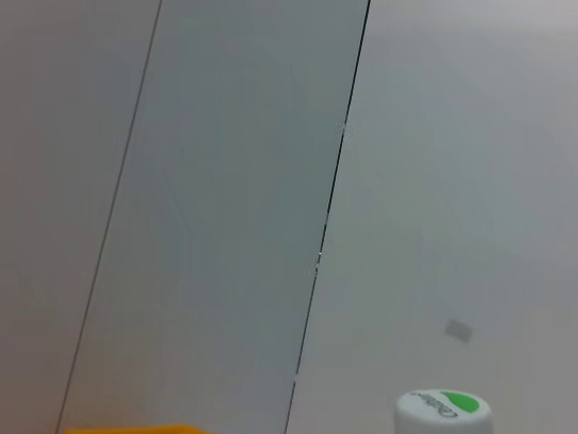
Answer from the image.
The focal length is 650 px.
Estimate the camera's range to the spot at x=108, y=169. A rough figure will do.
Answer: 53 cm
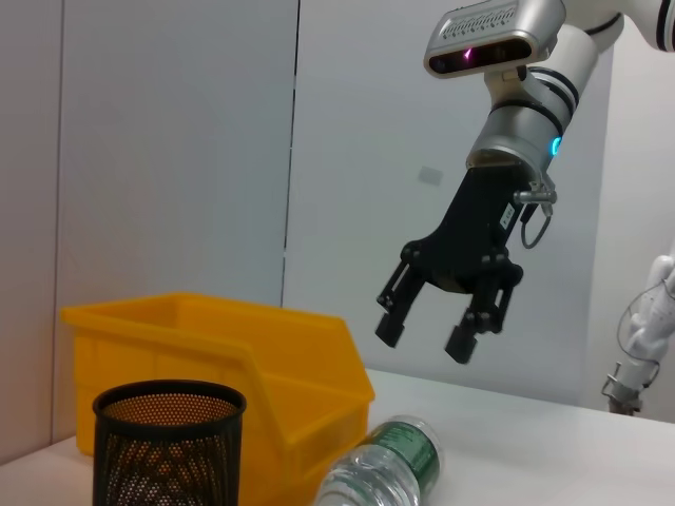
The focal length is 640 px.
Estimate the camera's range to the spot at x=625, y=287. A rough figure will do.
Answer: 240 cm
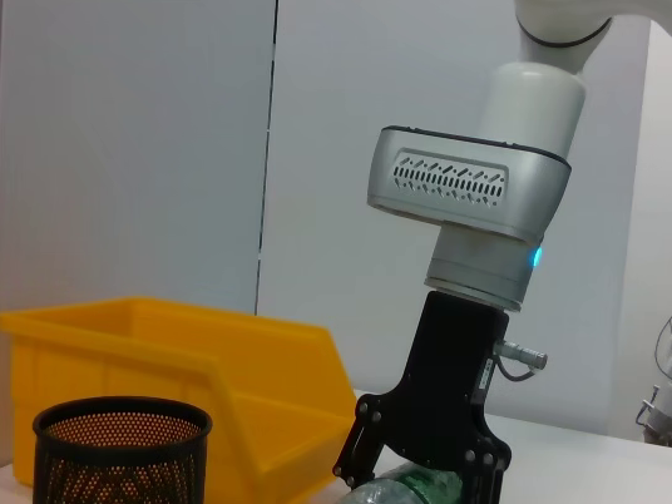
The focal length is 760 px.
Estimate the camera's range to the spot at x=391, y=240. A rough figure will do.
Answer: 86 cm
